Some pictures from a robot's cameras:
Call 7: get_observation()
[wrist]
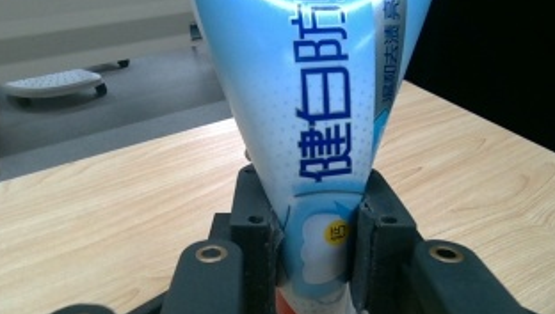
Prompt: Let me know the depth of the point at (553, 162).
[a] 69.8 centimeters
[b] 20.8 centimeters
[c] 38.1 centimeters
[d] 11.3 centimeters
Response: [c]

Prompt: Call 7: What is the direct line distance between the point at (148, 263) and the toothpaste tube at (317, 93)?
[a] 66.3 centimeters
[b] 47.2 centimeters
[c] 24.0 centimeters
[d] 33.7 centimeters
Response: [c]

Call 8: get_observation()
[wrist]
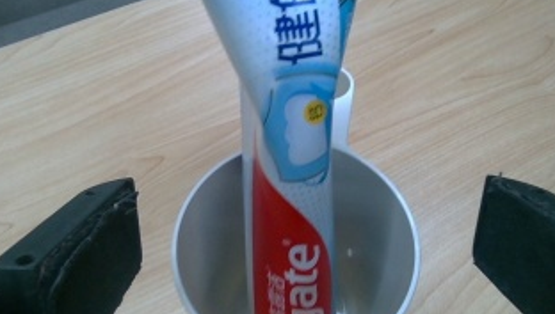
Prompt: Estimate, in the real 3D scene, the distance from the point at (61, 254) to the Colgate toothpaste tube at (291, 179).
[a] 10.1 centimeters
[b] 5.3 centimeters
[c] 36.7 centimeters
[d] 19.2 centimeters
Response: [b]

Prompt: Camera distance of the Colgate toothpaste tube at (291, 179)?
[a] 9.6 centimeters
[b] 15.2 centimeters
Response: [a]

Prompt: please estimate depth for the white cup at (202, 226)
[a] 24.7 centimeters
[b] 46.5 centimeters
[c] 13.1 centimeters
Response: [c]

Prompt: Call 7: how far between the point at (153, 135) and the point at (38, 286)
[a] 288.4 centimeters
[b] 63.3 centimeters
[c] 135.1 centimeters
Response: [c]

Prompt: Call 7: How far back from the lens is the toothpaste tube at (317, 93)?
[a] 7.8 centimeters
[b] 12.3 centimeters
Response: [a]

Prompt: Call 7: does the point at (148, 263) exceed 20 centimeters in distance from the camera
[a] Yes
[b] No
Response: [a]

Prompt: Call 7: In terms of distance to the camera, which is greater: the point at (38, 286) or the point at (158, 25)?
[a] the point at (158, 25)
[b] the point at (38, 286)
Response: [a]

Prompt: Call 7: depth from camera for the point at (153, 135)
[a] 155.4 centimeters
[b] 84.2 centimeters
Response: [a]

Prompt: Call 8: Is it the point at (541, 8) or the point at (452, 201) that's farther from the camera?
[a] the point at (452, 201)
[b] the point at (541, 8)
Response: [b]

